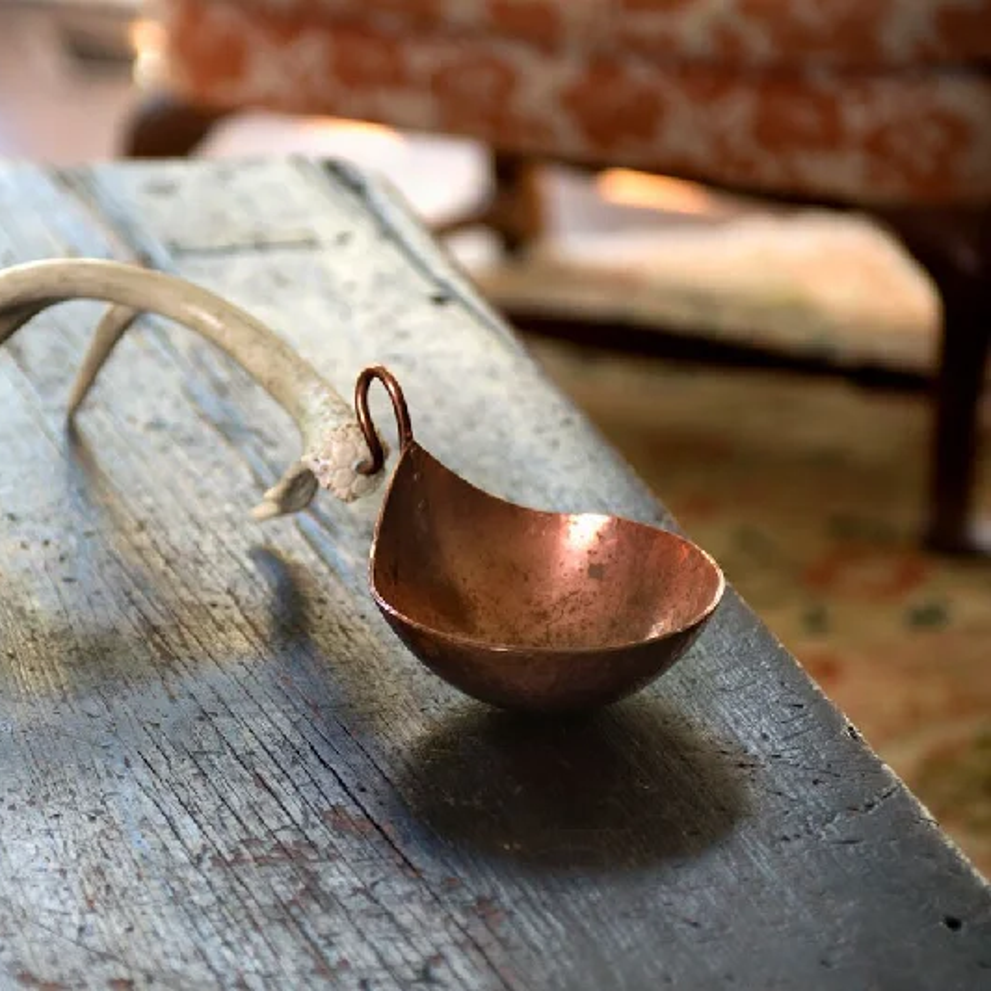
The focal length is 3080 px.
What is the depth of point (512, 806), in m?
1.157
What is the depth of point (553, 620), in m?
1.251
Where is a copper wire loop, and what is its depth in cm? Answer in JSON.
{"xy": [367, 415], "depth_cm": 125.2}
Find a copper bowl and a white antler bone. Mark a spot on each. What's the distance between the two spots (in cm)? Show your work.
Copper bowl: pixel (528, 588), depth ≈ 126.4 cm
White antler bone: pixel (132, 298), depth ≈ 133.4 cm
Gap in the image plane ≈ 20.6 cm
Depth gap = 133.4 - 126.4 = 7.0 cm
Distance = √(gap in the image plane² + depth gap²) = √(20.6² + 7.0²) = 21.8 cm
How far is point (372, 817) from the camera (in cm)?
115.2
